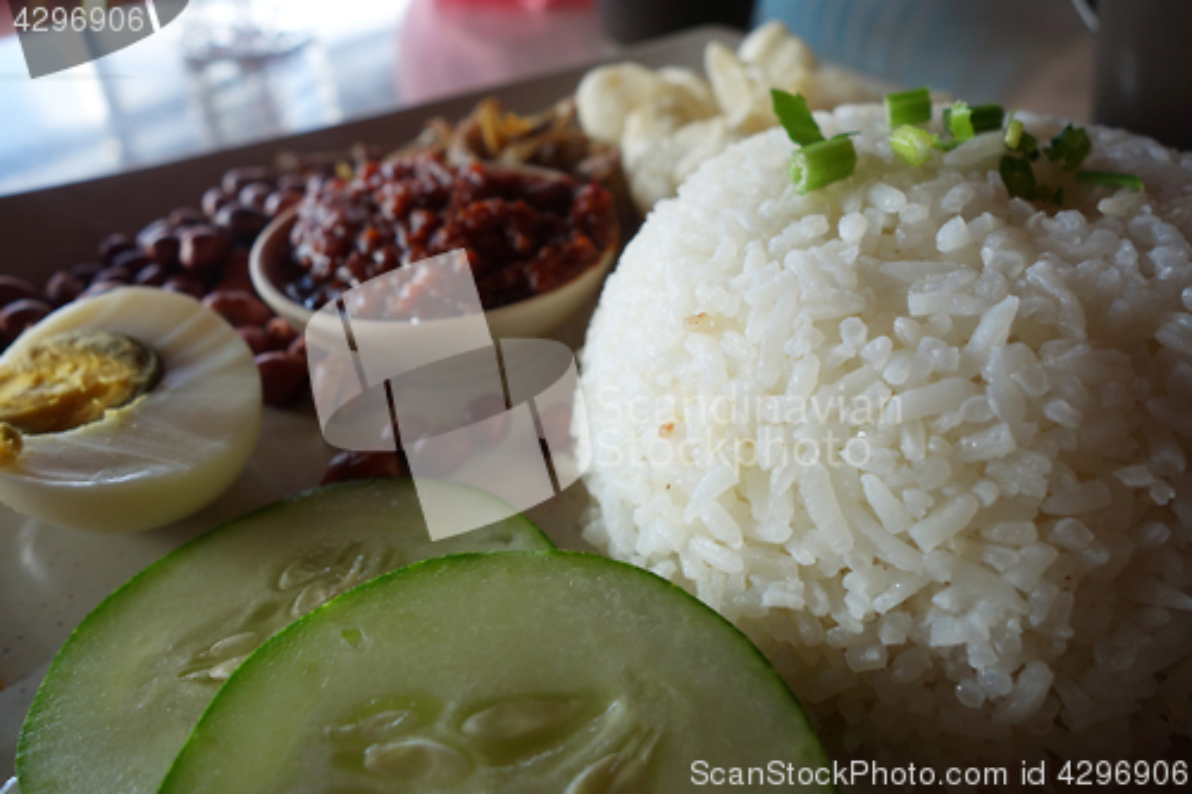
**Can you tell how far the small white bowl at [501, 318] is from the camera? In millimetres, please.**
Its depth is about 224 millimetres.

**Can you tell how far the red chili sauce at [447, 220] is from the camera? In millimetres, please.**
Its depth is about 232 millimetres.

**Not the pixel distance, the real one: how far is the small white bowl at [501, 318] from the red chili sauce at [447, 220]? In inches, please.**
It's about 1.0 inches.

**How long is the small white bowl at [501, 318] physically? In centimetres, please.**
It's 7.1 centimetres long.

